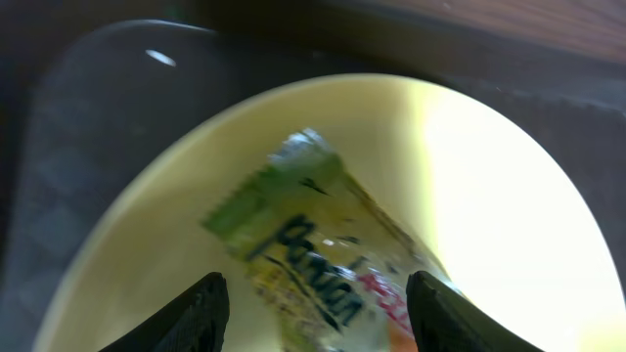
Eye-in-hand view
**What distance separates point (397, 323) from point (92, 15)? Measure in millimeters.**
My estimate is 137 mm.

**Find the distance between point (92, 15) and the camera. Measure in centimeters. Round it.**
Depth: 10 cm.

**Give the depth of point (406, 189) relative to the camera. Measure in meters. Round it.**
0.11 m from the camera.

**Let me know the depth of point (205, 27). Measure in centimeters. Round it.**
Point (205, 27) sits about 11 cm away.

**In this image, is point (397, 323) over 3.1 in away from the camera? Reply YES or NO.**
YES.

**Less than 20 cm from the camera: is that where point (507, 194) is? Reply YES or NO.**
YES.

